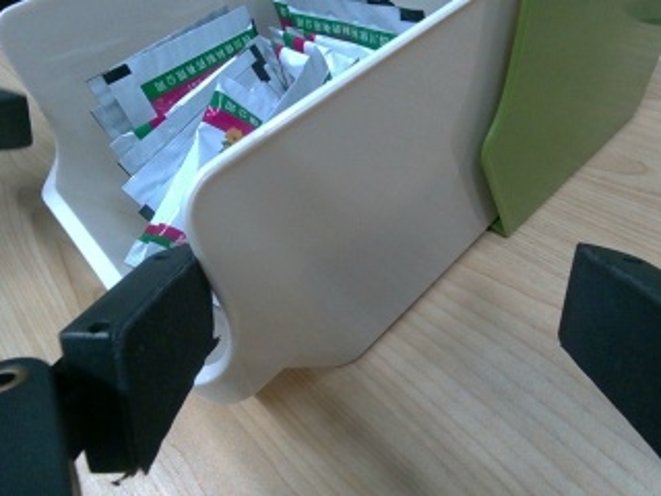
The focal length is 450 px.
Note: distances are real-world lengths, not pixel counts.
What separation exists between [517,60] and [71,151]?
168 millimetres

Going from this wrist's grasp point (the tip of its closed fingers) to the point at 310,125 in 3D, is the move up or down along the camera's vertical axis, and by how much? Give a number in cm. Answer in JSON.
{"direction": "up", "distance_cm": 2.9}

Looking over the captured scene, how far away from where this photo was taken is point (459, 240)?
0.593 feet

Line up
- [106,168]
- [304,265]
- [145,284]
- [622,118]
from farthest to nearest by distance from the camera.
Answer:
[622,118] → [106,168] → [304,265] → [145,284]

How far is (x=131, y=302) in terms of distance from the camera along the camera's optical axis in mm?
70

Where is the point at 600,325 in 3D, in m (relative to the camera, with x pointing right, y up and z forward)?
(0.051, -0.015, 0.083)

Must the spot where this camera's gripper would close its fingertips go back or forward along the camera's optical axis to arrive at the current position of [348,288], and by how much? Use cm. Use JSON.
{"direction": "forward", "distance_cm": 2.0}

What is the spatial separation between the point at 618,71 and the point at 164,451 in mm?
235

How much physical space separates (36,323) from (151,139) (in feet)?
0.36

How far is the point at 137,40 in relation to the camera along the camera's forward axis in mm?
178

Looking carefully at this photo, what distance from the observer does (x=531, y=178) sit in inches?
7.05

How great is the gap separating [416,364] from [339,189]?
3.82 inches

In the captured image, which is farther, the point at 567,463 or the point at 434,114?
the point at 567,463

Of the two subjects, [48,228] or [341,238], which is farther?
[48,228]

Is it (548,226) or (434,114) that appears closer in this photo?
(434,114)

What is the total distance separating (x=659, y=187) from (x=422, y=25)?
0.18 meters

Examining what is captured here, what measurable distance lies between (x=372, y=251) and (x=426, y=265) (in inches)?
1.91

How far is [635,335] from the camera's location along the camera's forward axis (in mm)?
74

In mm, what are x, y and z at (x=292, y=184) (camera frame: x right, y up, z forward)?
(-7, 12, 86)

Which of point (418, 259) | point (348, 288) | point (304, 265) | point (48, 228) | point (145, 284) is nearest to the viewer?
point (145, 284)

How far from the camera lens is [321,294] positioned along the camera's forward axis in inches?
4.72

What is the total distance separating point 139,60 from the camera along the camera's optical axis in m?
0.18

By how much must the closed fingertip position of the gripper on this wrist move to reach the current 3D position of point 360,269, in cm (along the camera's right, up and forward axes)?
(-0.3, 0.0, 2.0)

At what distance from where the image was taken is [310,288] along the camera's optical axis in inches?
4.43

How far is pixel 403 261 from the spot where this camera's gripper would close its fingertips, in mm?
48

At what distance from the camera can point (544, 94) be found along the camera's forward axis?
0.15 m

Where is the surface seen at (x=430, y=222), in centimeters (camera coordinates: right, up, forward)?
(3.5, 0.9, 15.5)
